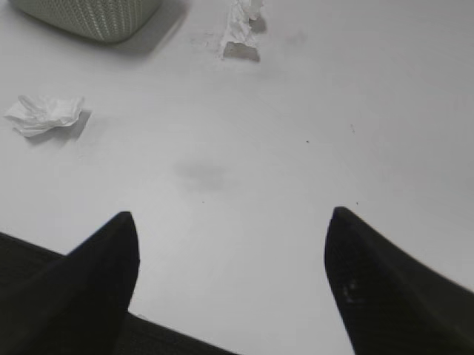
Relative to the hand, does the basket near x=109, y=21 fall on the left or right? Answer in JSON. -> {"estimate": "left"}
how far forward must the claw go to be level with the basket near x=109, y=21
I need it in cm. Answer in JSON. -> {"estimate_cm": 33.5}
